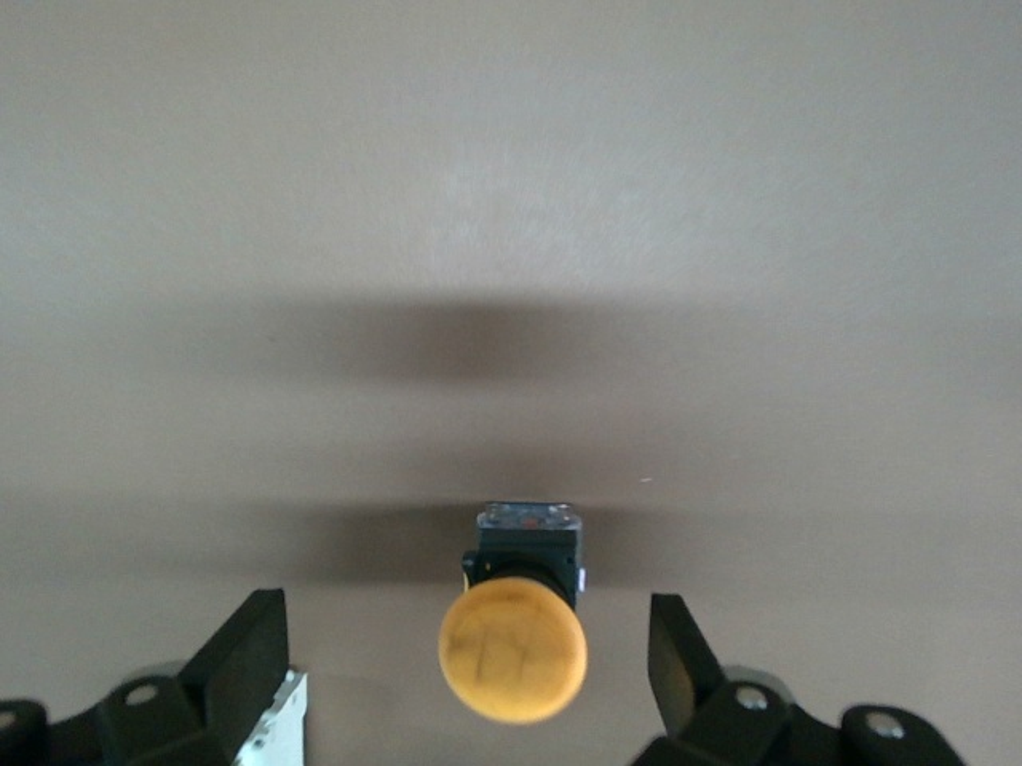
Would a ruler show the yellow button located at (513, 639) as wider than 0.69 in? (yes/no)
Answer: Yes.
